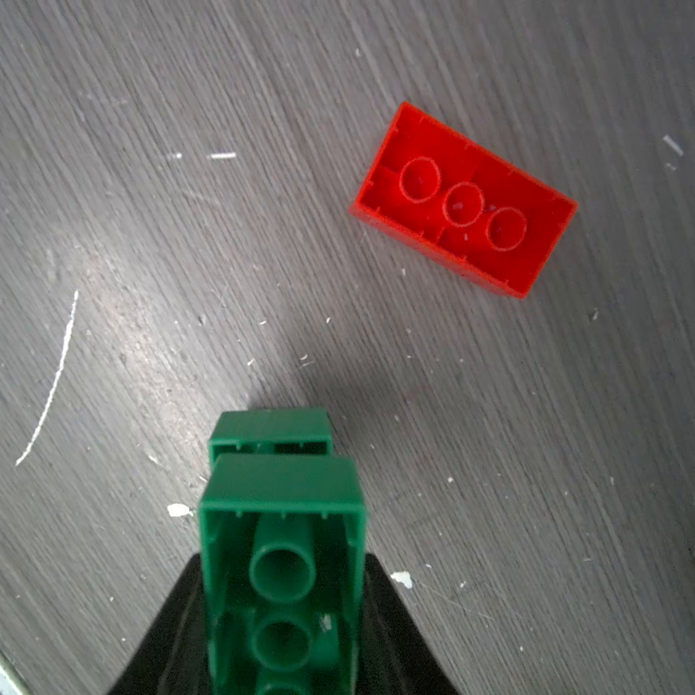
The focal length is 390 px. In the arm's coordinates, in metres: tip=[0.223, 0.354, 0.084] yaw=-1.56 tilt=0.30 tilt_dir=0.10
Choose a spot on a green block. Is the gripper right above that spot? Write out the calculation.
Green block: pixel (282, 505)
Spot straight below the gripper: (295, 572)
Error right in the image ≈ -0.002 m
Error up in the image ≈ 0.027 m
Image right, in the arm's axes = (cos(yaw), sin(yaw)) = (cos(-1.56), sin(-1.56)) = (0.011, -1.000)
Image up, in the arm's axes = (-sin(yaw), cos(yaw)) = (1.000, 0.011)
Move = error right * image right + error up * image up = -0.002 * (0.011, -1.000) + 0.027 * (1.000, 0.011) = (0.027, 0.002) m
Goal = tip + move = (0.223, 0.354) + (0.027, 0.002) = (0.250, 0.356) m
Distance to move = sqrt(0.027^2 + 0.002^2) = 0.027 m
Lined up (within 0.02 m)? 0.027 >= 0.02, so no
